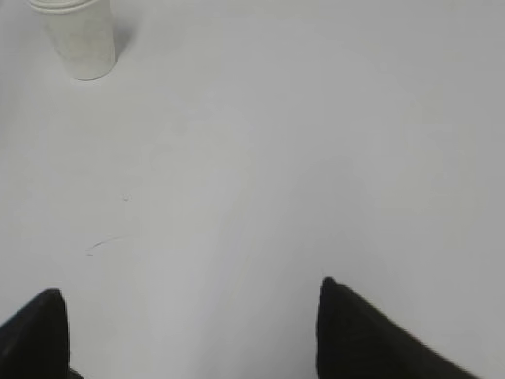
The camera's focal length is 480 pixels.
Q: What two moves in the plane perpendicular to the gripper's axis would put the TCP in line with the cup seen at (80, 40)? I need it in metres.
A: 0.097 metres to the left; 0.037 metres up
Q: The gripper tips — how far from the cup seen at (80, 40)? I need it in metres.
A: approx 0.392 metres
